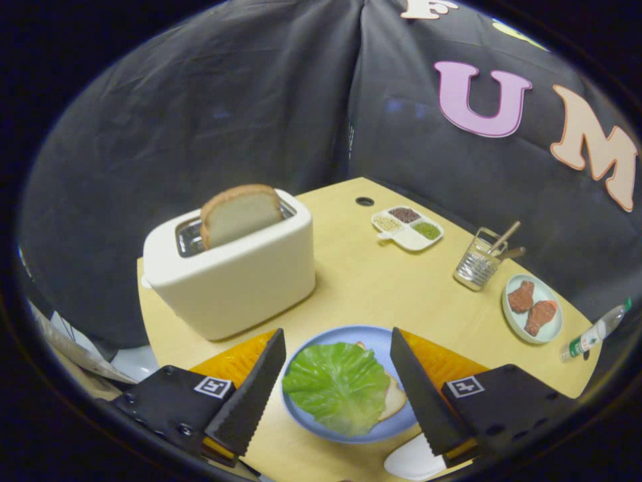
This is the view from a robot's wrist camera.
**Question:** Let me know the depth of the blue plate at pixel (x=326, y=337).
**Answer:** Approximately 10.7 in.

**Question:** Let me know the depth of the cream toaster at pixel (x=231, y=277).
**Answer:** Approximately 8.7 in.

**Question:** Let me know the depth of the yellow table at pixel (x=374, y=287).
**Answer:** Approximately 14.8 in.

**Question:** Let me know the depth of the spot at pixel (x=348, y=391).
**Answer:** Approximately 8.1 in.

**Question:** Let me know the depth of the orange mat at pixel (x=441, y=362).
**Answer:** Approximately 3.2 in.

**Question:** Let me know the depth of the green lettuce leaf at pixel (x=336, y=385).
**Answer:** Approximately 8.3 in.

